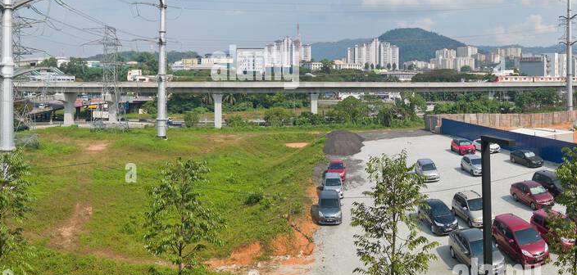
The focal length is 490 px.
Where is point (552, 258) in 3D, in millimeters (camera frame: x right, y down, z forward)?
(7200, 3277, 14288)

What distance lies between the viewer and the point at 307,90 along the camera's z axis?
5855 cm

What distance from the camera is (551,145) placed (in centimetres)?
2637

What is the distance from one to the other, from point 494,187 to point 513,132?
1109cm

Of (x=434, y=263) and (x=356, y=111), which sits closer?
(x=434, y=263)

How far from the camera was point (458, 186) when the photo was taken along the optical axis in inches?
882

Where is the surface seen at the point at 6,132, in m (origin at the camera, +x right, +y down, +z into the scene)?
(-8.81, -0.16, 14.80)

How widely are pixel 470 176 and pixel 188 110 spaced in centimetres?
5698

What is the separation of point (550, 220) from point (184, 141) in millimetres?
29709

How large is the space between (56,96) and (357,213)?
53305 millimetres

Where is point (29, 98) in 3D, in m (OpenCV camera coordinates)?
(-22.19, -3.32, 40.52)

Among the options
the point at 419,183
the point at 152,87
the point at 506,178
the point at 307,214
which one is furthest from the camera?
the point at 152,87

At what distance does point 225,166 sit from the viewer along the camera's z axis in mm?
28512

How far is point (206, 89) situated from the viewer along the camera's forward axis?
54.2m

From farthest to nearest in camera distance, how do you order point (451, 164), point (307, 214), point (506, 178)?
point (451, 164), point (506, 178), point (307, 214)

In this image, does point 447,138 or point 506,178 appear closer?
point 506,178

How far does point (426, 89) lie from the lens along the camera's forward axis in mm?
67098

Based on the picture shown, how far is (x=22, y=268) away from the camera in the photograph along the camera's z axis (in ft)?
25.3

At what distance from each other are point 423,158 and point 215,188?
12058 mm

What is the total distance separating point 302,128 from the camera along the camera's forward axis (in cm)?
4960

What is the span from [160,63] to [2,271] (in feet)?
100

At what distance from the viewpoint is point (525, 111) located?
213 feet

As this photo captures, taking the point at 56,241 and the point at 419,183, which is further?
the point at 56,241
